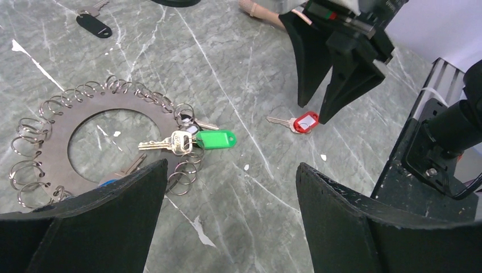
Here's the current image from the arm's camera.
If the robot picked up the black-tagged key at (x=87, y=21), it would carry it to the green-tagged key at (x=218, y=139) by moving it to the right in the frame.
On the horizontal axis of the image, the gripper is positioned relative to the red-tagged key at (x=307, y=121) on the left.
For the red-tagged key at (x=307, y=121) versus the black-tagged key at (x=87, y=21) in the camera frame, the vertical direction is down.
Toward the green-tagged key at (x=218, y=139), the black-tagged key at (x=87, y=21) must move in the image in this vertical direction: down.
